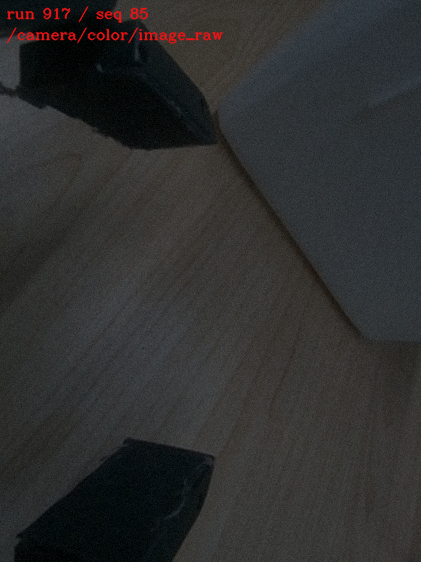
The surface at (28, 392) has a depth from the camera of 4 inches.
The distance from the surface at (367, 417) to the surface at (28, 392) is 7 inches.
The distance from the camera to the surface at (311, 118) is 5 inches.
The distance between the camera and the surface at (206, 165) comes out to 6 inches.
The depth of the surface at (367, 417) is 9 inches.
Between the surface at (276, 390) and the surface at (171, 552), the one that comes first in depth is the surface at (171, 552).
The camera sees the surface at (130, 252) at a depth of 5 inches.
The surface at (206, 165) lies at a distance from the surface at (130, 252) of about 2 inches.
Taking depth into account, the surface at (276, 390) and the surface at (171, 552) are 4 inches apart.
